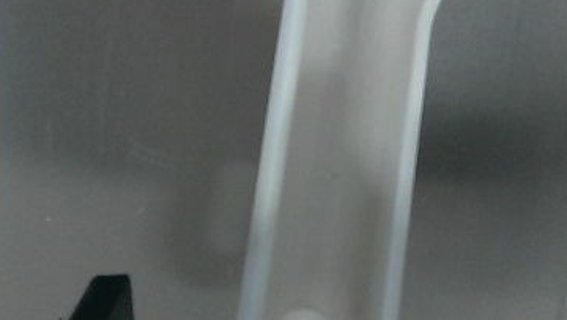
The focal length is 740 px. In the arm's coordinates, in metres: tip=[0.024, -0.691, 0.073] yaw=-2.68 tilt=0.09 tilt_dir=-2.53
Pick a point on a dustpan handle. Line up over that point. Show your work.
Dustpan handle: pixel (334, 204)
Going straight down, the gripper lands at: (352, 284)
Offset right in the image ≈ -0.004 m
Offset up in the image ≈ 0.019 m
Image right, in the arm's axes = (cos(yaw), sin(yaw)) = (cos(-2.68), sin(-2.68)) = (-0.895, -0.445)
Image up, in the arm's axes = (-sin(yaw), cos(yaw)) = (0.445, -0.895)
Move = offset right * image right + offset up * image up = -0.004 * (-0.895, -0.445) + 0.019 * (0.445, -0.895) = (0.012, -0.015) m
New position = tip + move = (0.024, -0.691) + (0.012, -0.015) = (0.036, -0.706) m
Distance to move = sqrt(0.012^2 + (-0.015)^2) = 0.019 m
Lined up already (within 0.02 m)? 0.019 < 0.02, so yes
